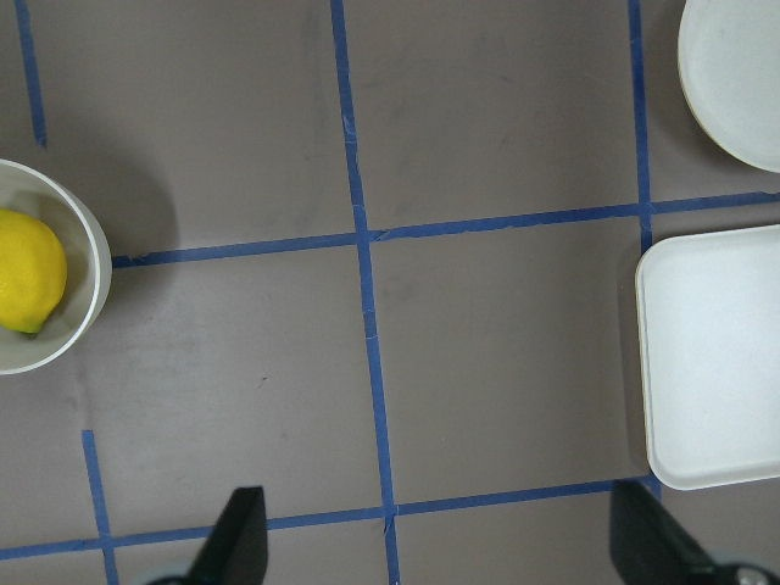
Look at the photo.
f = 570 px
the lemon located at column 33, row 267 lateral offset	Left: 11 inches.
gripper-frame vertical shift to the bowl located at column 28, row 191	Up: 4 inches.
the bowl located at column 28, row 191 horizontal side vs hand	Left.
